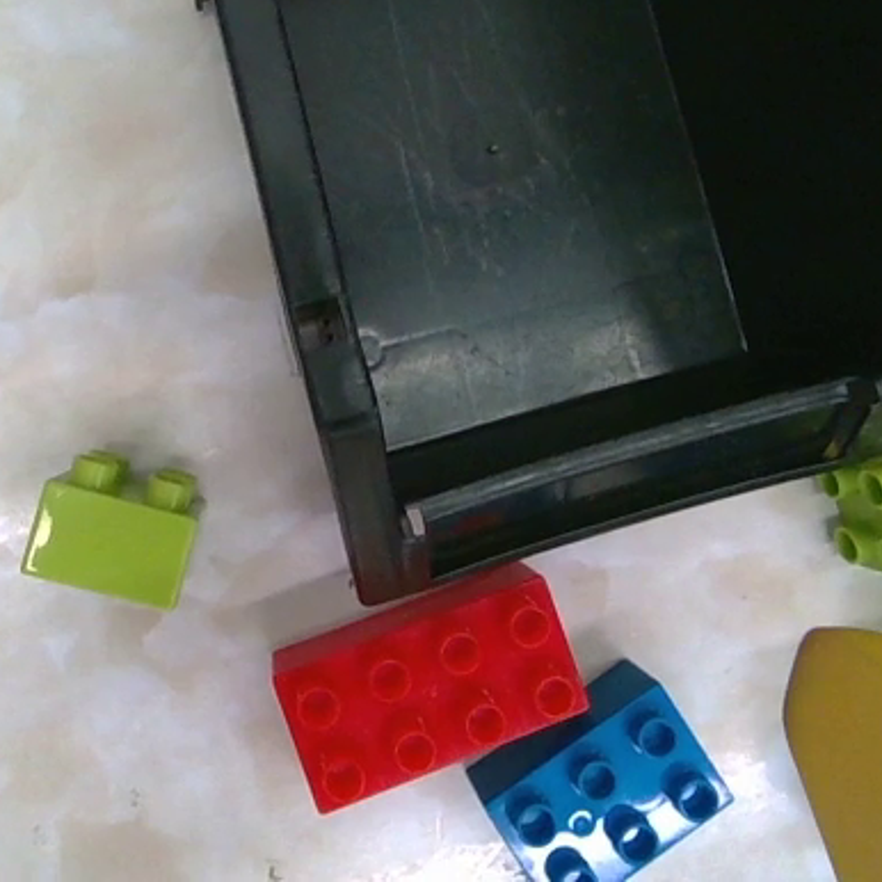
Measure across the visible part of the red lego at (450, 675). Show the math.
Real size ≈ 6.2 cm
Edge pixels: (292, 735), (562, 634)
Size in the image = √((562 - 292)² + (735 - 634)²) = 288 px
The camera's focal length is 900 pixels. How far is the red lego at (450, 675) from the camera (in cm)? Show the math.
Distance from the camera = focal length × real size / size in the image = 900 × 6.2 / 288 = 19.4 cm
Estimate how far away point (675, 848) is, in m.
0.215
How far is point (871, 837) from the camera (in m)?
0.082
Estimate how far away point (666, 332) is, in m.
0.218
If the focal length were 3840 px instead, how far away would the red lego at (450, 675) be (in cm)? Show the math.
Distance from the camera = focal length × real size / size in the image = 3840 × 6.2 / 288 = 82.7 cm
